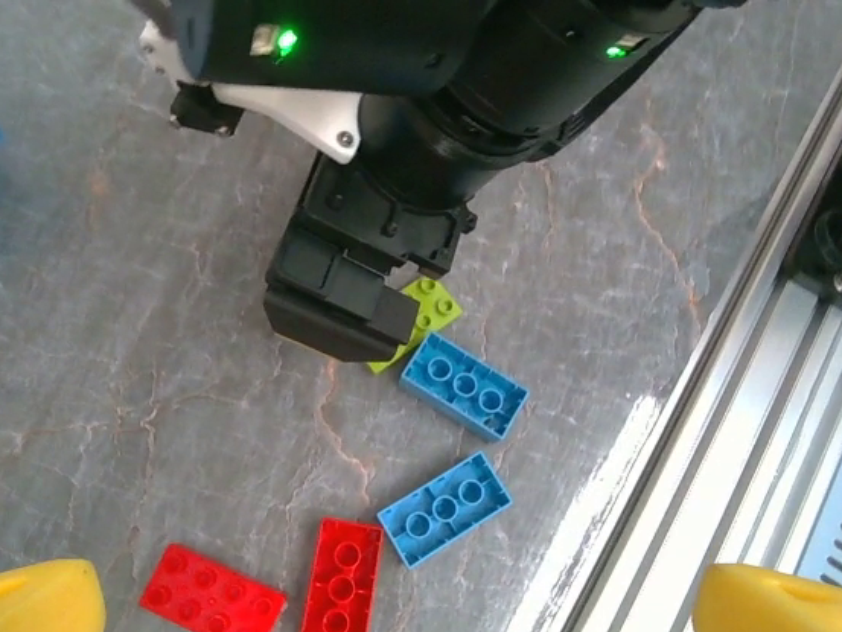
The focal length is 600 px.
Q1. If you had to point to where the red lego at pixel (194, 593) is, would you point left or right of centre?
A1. Left

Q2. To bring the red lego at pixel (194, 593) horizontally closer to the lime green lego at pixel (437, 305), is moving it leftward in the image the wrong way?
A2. Yes

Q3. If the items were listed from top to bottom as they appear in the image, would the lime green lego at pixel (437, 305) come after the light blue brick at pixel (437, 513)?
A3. No

